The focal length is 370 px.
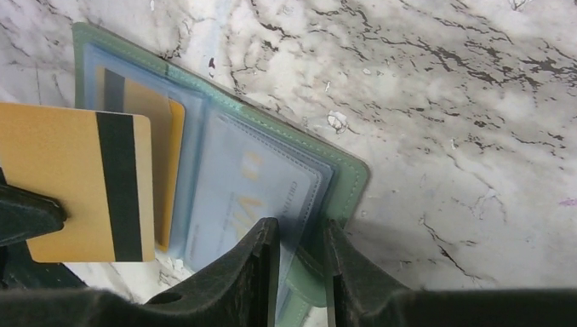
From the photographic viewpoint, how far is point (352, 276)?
0.08 metres

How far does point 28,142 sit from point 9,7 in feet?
0.43

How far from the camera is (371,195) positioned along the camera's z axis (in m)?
0.14

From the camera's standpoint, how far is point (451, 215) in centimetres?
12.6

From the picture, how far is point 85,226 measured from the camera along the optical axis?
0.17 metres

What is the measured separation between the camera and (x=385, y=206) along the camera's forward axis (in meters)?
0.14

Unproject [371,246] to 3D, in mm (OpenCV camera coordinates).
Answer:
(34, 34, 147)

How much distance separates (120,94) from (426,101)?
145mm

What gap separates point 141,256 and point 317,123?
11.2 centimetres

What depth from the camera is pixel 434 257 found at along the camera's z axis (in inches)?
5.27

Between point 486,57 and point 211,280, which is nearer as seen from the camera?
point 211,280

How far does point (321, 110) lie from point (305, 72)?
0.59 inches

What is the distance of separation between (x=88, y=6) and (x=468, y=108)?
18.2 cm

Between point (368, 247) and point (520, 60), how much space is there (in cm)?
8.5

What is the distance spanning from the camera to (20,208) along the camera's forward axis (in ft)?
0.50

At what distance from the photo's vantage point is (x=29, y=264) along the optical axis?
1.078 ft

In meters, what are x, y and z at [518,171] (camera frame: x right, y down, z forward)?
(0.073, 0.002, 0.111)

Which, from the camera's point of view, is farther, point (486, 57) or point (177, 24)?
point (177, 24)

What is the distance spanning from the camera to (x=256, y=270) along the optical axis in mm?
97

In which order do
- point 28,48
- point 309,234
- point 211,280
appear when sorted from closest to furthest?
point 211,280 → point 309,234 → point 28,48

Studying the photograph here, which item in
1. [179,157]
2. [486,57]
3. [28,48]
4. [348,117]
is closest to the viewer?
[486,57]

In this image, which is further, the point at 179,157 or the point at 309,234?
the point at 179,157

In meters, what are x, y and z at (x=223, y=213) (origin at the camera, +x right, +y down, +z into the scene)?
(-0.031, 0.024, 0.179)
